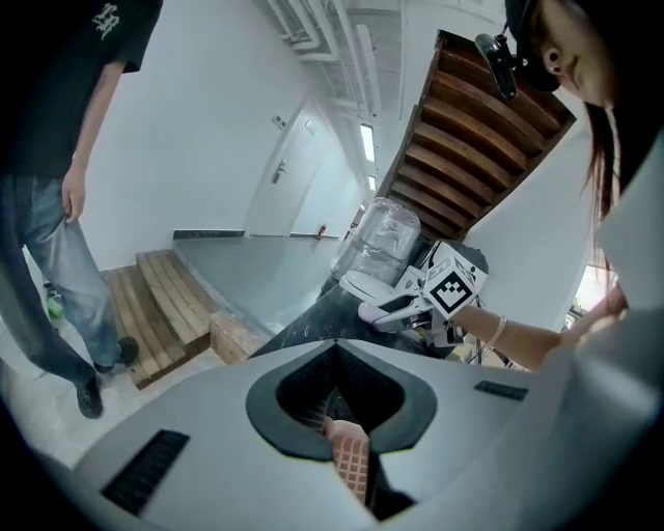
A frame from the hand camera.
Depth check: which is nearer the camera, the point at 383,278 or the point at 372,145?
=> the point at 383,278
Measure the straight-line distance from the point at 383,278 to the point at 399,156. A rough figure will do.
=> 1.4 m
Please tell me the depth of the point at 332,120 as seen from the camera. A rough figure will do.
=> 2.1 m
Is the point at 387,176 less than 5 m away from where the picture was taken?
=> yes
